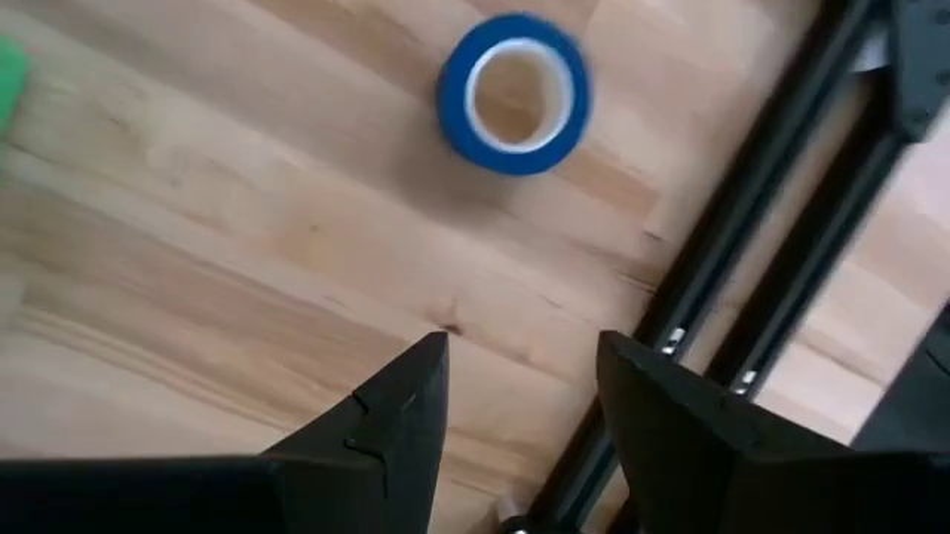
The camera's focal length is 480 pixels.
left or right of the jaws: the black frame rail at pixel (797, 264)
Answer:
right
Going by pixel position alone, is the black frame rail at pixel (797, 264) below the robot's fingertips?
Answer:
no
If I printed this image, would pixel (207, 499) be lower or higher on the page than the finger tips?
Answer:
lower
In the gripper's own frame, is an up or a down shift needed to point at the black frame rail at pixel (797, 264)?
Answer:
down
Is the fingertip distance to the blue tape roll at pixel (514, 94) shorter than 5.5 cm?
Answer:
no
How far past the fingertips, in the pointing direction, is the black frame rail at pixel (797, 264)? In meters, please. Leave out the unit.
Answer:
0.135
